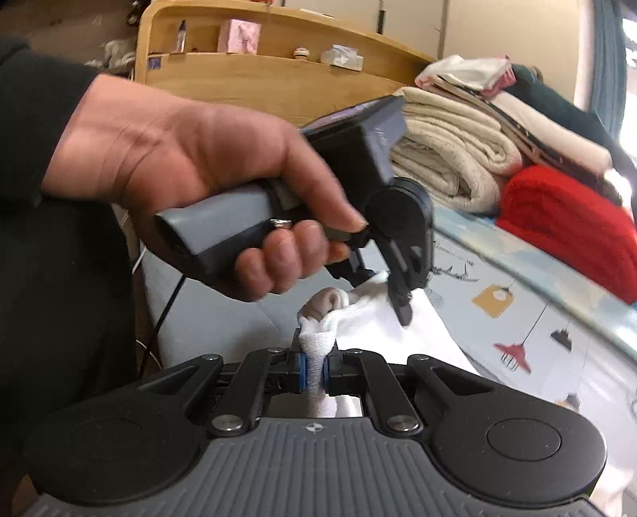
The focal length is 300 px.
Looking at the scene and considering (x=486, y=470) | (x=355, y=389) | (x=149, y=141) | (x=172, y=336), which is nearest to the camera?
(x=486, y=470)

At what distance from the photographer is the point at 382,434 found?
2.19 inches

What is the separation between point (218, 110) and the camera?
14.5 centimetres

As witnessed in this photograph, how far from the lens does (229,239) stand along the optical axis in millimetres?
156

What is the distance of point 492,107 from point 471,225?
1.524ft

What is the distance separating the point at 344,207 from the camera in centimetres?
17.1

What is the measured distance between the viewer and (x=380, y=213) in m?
0.214

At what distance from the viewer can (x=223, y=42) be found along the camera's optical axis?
75.4 centimetres

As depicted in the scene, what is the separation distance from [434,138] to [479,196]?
28.3cm

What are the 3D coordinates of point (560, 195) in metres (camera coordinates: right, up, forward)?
(0.706, 0.212, 0.626)

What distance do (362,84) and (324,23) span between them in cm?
32.5

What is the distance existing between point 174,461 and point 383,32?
5.132 ft

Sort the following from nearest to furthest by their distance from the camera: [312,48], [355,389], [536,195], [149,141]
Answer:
1. [355,389]
2. [149,141]
3. [536,195]
4. [312,48]

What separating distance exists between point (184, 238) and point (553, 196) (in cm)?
93.5

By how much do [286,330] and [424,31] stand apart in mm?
1687

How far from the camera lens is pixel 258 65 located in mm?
847

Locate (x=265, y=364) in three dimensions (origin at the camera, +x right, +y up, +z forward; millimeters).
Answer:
(-16, -30, 89)

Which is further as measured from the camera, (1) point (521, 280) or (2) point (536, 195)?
(2) point (536, 195)

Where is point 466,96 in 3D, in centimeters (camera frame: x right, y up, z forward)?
(55.0, 63.2, 85.5)

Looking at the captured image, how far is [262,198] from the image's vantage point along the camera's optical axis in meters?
0.168

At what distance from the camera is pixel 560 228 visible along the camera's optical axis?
0.665 metres

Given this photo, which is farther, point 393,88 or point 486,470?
point 393,88
